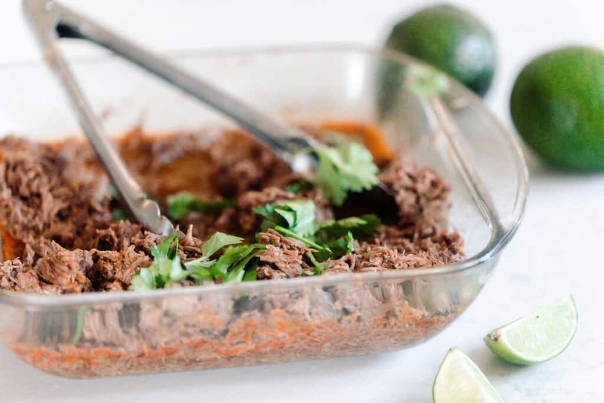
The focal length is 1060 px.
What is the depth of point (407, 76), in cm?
67.1
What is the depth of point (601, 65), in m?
0.63
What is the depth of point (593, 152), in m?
0.64
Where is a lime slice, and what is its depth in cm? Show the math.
Location: (536, 334)
Edge pixels: (494, 352), (576, 316)
Size in pixels = √((576 − 494)² + (352 − 316)²) = 90 px
Physical size ≈ 4.4 cm
Distance = focal length × physical size / size in pixels = 1060 × 4.4 / 90 = 51.8 cm
